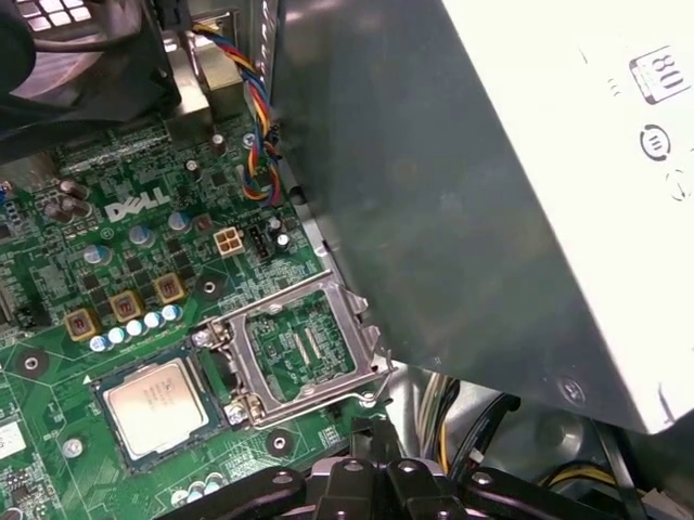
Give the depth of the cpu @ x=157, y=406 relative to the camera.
The distance between the lens and the cpu @ x=157, y=406 is 17.5cm.
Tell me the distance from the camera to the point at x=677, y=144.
In this image, the depth of the point at x=677, y=144 is roughly 7.3cm.
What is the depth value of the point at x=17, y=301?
From the viewpoint of this photo, the point at x=17, y=301 is 17.4cm away.
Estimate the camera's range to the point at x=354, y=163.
The point at x=354, y=163 appears at a camera distance of 13.4cm.
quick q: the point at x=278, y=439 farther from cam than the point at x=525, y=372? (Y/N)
Y.
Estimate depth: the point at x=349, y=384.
In camera coordinates, the point at x=349, y=384 has a depth of 17.4cm.
